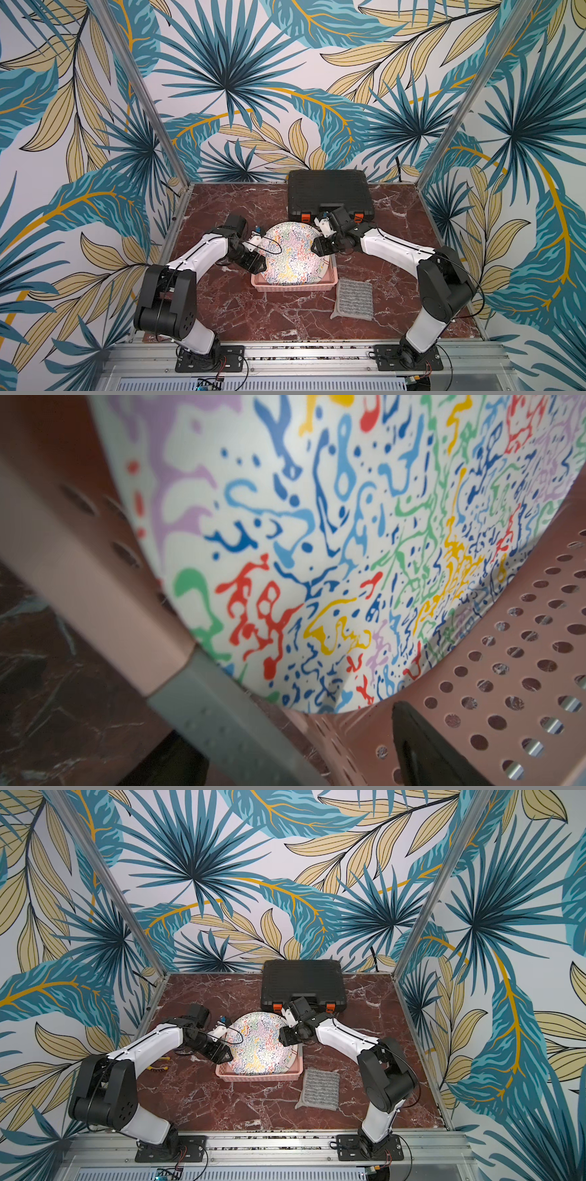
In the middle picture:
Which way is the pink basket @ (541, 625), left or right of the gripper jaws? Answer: right
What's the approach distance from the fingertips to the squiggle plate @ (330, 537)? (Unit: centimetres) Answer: 1.1cm
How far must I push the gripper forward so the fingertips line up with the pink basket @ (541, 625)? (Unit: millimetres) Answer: 63mm
